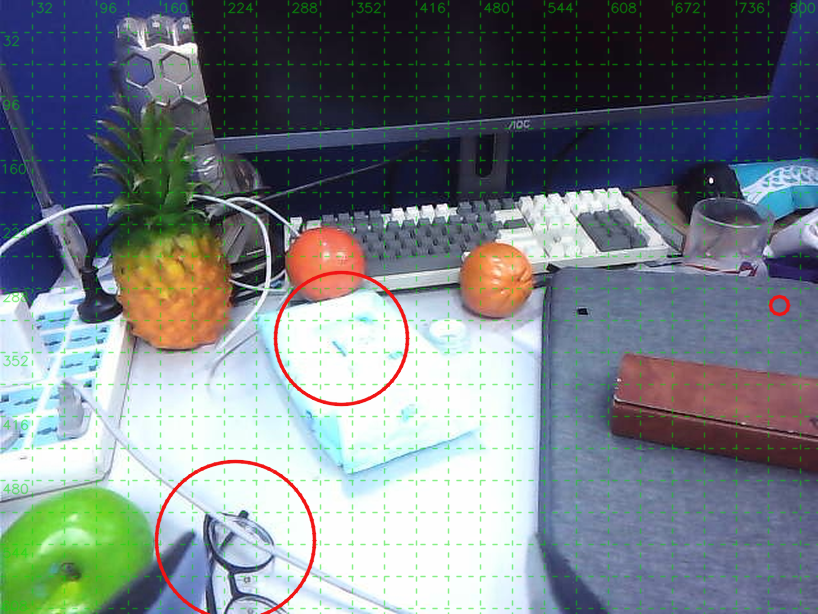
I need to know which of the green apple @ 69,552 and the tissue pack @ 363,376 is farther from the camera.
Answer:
Comparing the green apple @ 69,552 with the tissue pack @ 363,376, the object at greater depth is the tissue pack.
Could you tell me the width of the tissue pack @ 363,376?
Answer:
To fit around the tissue pack @ 363,376, the fingers should spread 126 mm.
